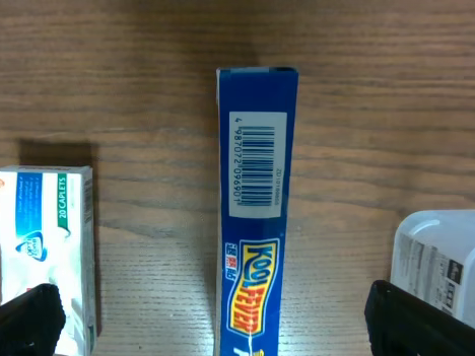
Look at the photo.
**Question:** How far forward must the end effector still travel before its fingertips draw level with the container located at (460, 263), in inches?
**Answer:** Still 2 inches.

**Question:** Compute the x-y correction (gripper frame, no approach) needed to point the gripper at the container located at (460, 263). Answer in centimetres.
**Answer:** Go 12 centimetres to the right and 3 centimetres down.

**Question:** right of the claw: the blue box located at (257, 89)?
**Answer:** Yes

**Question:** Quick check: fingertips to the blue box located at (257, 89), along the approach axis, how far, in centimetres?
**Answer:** 3 centimetres in the pointing direction.

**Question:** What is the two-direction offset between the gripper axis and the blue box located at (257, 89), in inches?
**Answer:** The alignment correction needed for the blue box located at (257, 89) in the end effector's frame is 1 inch to the right and 2 inches up.

